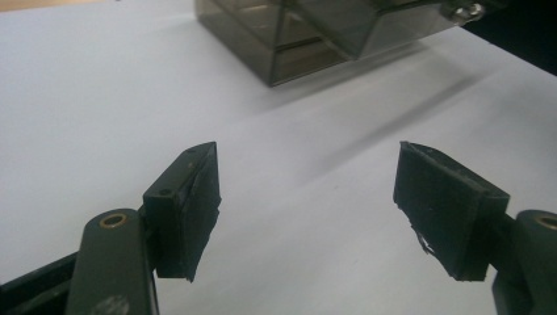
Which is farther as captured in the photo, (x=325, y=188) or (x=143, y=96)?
(x=143, y=96)

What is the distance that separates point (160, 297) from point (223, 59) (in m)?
0.207

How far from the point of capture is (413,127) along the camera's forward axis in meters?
0.244

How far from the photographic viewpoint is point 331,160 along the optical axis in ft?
0.669

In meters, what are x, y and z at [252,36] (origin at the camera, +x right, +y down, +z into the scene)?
(-0.020, -0.099, 0.232)

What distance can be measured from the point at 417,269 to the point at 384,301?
0.030 meters

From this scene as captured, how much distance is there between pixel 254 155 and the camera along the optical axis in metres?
0.195

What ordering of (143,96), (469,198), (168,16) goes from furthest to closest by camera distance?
(168,16)
(143,96)
(469,198)

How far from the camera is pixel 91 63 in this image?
0.232 meters

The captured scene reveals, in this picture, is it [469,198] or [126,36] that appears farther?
[126,36]

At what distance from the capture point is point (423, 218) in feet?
0.286

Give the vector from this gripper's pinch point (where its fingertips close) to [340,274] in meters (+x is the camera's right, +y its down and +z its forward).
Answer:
(0.023, 0.056, 0.038)

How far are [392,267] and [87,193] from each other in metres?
0.176

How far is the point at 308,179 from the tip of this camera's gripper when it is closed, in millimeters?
78

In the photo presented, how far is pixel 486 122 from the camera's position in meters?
0.268

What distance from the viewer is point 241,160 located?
191 millimetres

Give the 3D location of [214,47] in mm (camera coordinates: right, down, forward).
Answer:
(-61, -107, 277)

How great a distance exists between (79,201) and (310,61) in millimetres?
205

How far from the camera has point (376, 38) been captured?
0.529ft

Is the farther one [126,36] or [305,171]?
[126,36]

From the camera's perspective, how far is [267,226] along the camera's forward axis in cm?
16.3

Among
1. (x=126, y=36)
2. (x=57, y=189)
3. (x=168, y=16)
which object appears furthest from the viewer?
(x=168, y=16)

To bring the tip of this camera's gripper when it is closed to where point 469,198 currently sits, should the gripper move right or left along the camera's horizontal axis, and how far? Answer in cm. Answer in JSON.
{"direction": "right", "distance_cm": 3.7}

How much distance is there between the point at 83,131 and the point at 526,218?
22.3 centimetres

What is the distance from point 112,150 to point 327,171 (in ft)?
0.463

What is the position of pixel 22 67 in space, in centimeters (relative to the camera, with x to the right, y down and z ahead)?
(-19.5, -6.9, 21.6)

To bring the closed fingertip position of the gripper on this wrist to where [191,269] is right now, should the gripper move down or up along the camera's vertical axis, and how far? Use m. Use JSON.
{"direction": "down", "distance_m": 0.023}
